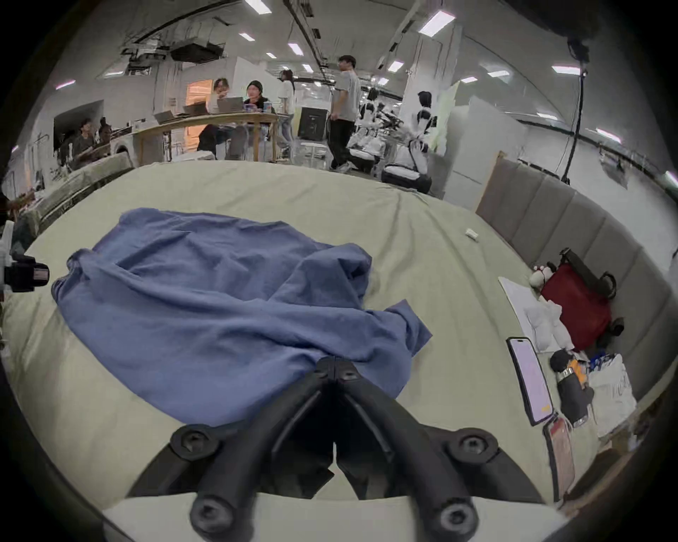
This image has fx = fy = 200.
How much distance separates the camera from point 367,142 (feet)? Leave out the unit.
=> 10.3
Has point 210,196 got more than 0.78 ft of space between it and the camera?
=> Yep.
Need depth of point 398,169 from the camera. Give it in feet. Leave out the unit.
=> 8.1
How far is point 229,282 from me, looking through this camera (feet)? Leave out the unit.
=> 0.7
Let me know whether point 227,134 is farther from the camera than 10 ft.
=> Nope.
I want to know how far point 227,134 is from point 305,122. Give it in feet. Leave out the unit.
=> 18.4
